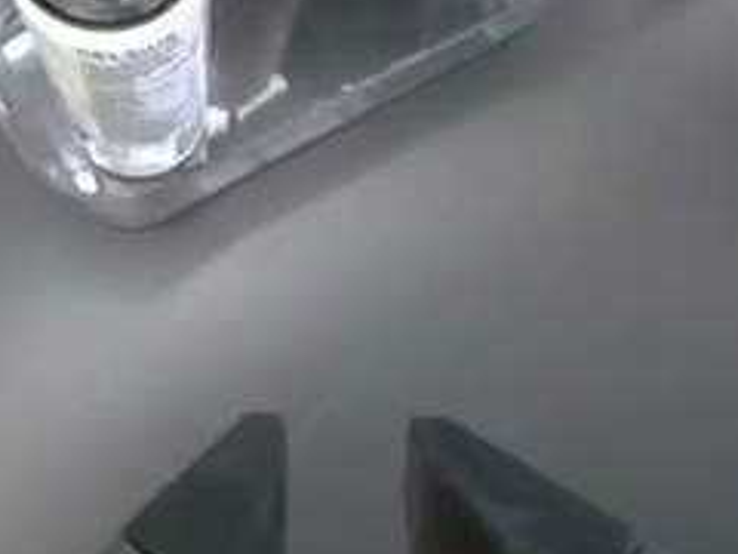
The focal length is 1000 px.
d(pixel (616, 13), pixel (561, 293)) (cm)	13.0
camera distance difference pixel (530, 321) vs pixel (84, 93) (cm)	13.7
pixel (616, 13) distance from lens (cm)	46.1
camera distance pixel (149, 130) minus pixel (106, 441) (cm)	-6.2
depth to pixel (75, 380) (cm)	39.7
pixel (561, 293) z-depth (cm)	43.7
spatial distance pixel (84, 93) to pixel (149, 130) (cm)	4.1
